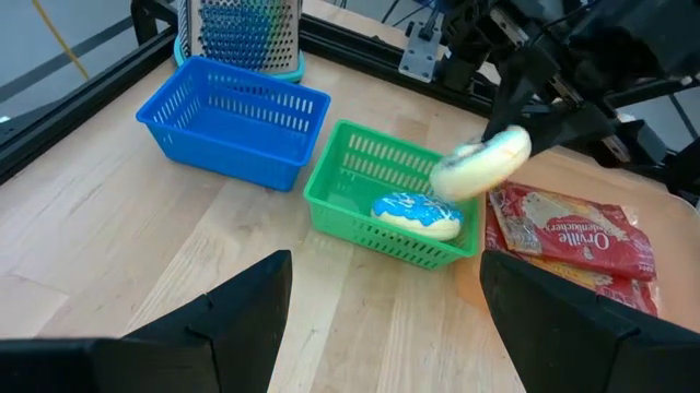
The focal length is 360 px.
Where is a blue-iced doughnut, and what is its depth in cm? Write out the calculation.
Position in the image: (416, 214)
Edges: (376, 199), (460, 227)
Size in pixels = sqrt((460 - 376)^2 + (227 - 199)^2) = 89 px
Real size ≈ 7.7 cm
Distance from the camera = focal length * real size / size in pixels = 360 * 7.7 / 89 = 31.1 cm
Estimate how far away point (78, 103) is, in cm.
34.2
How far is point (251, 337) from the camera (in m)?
0.075
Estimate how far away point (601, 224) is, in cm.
36.6
